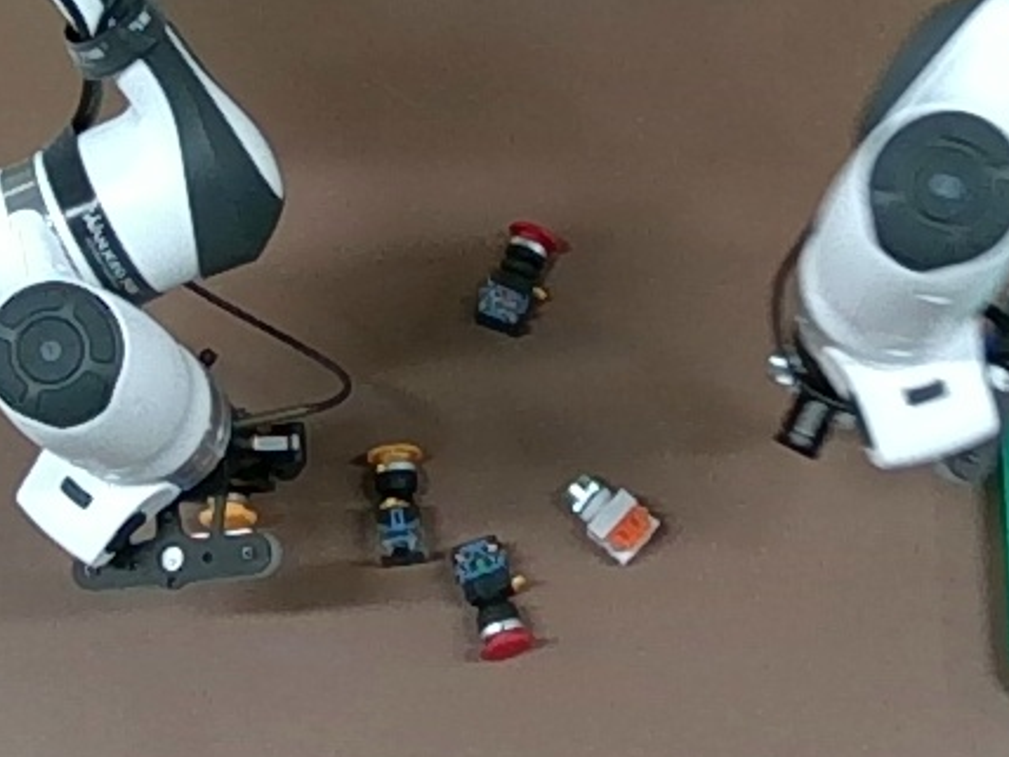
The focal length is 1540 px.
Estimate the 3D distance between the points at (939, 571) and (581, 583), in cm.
24.9
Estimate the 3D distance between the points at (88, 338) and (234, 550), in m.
0.21
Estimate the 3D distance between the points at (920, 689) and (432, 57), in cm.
60.0
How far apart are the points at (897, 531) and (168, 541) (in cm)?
50.3
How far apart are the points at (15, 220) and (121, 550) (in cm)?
21.7
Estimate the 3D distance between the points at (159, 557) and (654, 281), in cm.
43.1
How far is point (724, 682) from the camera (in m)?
1.04
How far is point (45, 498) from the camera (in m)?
0.88
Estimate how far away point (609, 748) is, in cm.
102.9
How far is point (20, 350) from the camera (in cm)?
73.8
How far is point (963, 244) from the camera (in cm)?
64.5
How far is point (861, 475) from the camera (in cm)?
109.3
